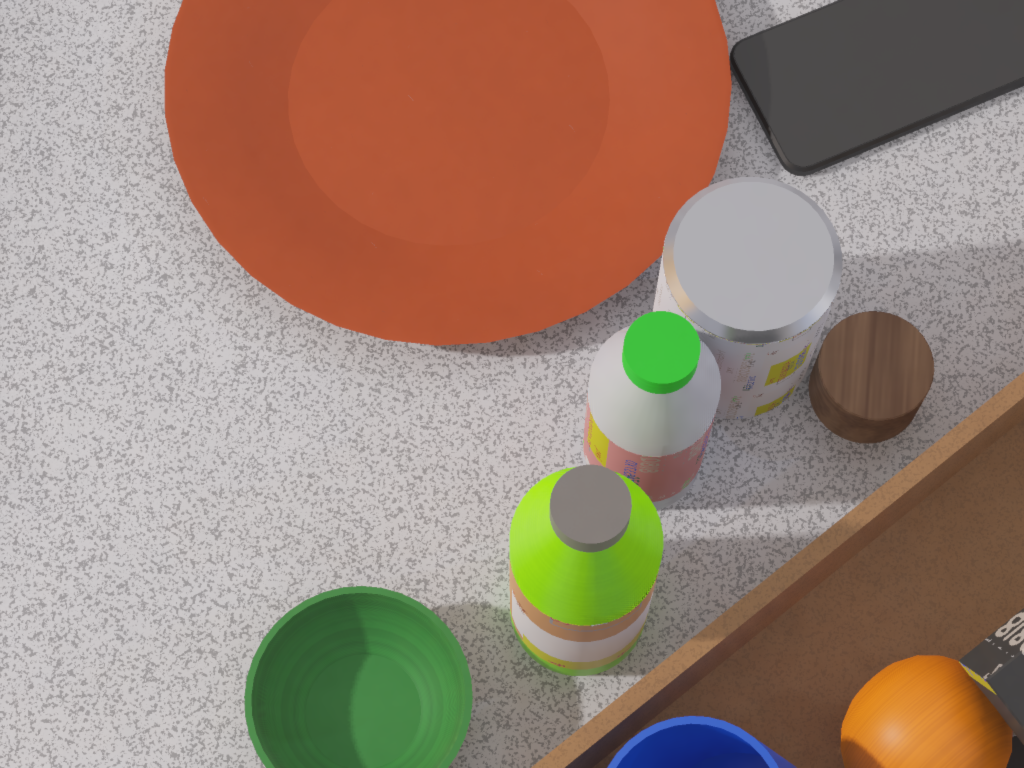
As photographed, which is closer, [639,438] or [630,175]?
[639,438]

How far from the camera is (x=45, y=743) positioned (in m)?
0.950

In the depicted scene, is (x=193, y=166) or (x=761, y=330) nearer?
(x=761, y=330)

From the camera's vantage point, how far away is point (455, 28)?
105.5cm

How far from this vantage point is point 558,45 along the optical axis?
1.052 metres

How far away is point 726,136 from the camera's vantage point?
1041 millimetres

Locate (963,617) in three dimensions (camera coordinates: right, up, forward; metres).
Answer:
(0.198, -0.102, 0.964)

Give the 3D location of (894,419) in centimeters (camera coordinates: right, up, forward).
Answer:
(16.7, -1.5, 96.1)

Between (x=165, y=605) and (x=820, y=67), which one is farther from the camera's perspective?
(x=820, y=67)

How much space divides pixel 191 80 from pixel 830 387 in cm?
32.9

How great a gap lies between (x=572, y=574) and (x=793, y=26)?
13.65 inches

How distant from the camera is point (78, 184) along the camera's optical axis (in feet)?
3.392

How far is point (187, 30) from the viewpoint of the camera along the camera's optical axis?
3.396 feet

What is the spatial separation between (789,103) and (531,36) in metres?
0.127

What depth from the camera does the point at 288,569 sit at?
97.5cm

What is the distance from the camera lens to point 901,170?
3.397 ft

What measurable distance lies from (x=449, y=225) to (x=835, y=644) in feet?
0.855

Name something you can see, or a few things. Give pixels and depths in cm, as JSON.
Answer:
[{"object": "bowl", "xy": [358, 685], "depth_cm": 95.4}]
